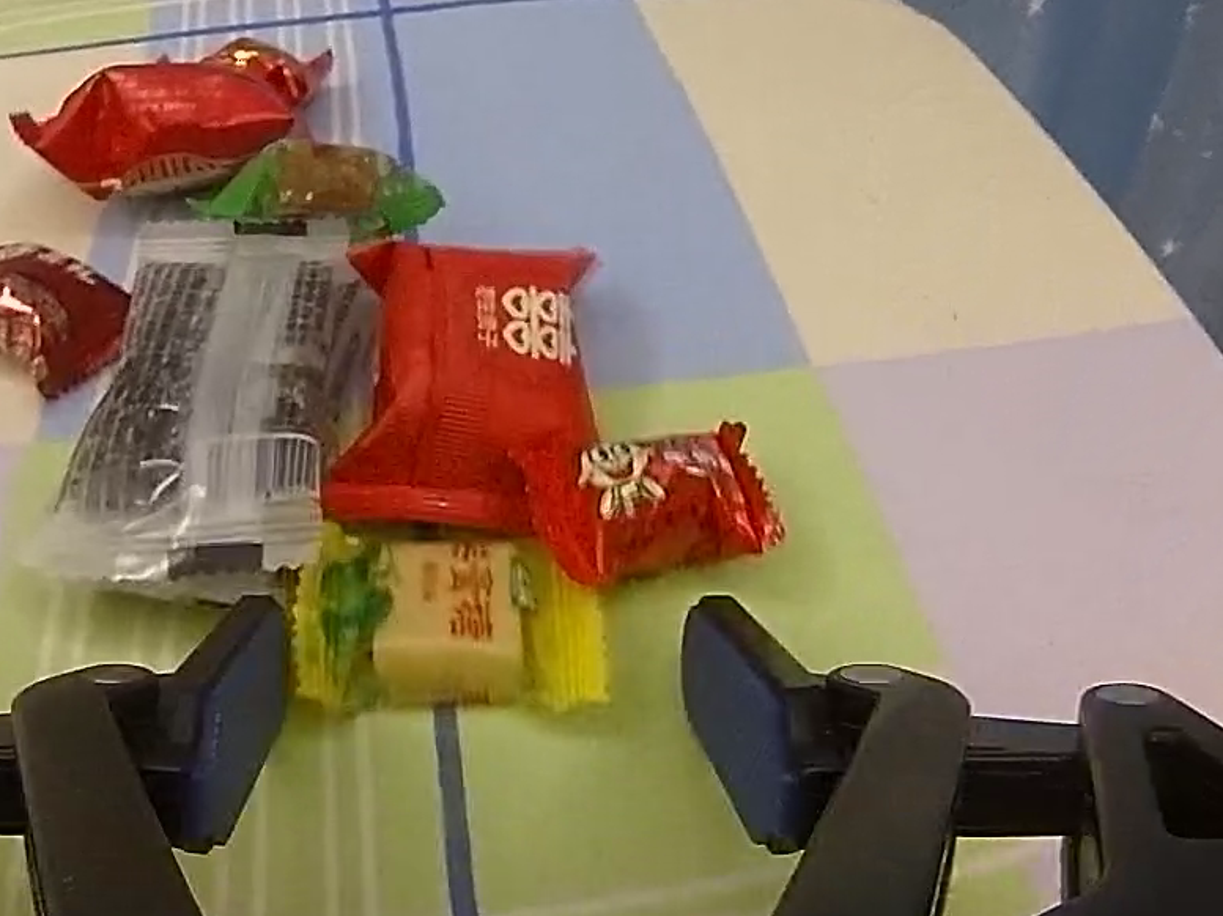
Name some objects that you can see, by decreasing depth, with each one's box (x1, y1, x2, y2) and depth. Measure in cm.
- red snack packet: [11, 38, 332, 198]; 24.4 cm
- green wrapped candy: [197, 139, 444, 236]; 22.9 cm
- red snack packet: [321, 239, 597, 535]; 19.3 cm
- clear plastic snack packet: [24, 220, 371, 600]; 17.4 cm
- red snack packet: [523, 423, 784, 587]; 17.2 cm
- yellow candy packet: [288, 524, 609, 711]; 16.5 cm

